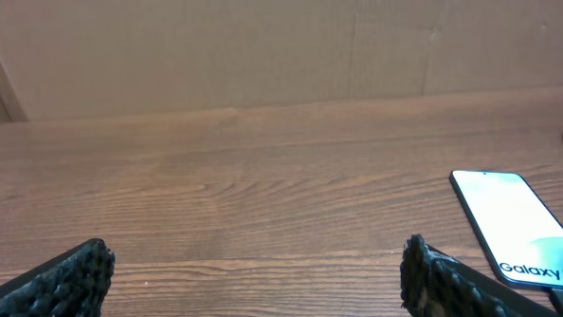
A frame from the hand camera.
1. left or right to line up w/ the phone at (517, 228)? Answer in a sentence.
Pretty sure it's right.
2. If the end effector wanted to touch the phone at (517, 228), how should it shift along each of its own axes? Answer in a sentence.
Move 242 mm to the right, 123 mm down and 153 mm forward.
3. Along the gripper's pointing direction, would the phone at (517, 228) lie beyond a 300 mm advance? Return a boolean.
False
